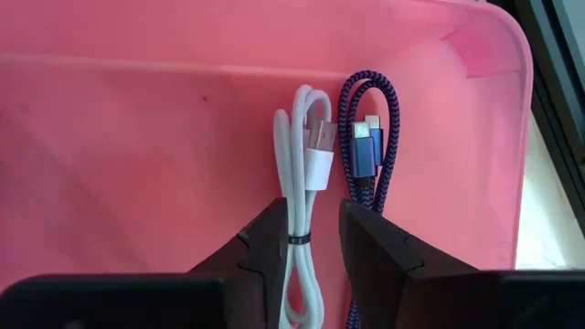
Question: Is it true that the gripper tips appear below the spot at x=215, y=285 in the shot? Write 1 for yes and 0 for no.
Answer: 0

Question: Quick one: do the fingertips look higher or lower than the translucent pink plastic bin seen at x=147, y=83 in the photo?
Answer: lower

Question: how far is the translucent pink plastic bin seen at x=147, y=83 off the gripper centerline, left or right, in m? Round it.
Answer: left: 0.07

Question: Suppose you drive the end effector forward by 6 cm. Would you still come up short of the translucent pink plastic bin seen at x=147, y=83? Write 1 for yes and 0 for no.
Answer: 0

